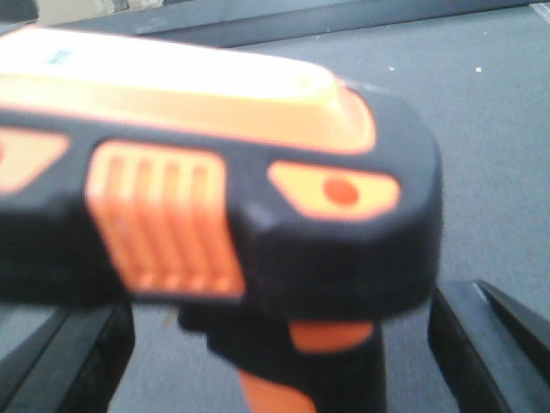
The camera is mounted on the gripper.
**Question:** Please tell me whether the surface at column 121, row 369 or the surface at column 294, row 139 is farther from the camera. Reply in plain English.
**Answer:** Of the two, the surface at column 121, row 369 and the surface at column 294, row 139, the farther is the surface at column 121, row 369.

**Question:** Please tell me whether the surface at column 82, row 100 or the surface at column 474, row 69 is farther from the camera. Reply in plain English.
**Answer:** Of the two, the surface at column 82, row 100 and the surface at column 474, row 69, the farther is the surface at column 474, row 69.

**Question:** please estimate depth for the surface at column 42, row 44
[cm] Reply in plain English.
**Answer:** The z-distance from the camera to the surface at column 42, row 44 is 8 cm.

